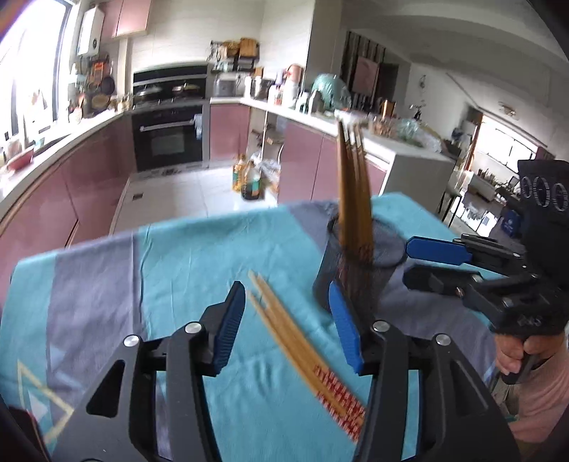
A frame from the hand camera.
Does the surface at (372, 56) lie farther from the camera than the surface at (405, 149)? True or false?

true

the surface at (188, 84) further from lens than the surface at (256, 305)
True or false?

true

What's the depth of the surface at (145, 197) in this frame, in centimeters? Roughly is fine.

about 170 cm

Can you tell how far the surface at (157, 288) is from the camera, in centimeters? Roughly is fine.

about 23 cm

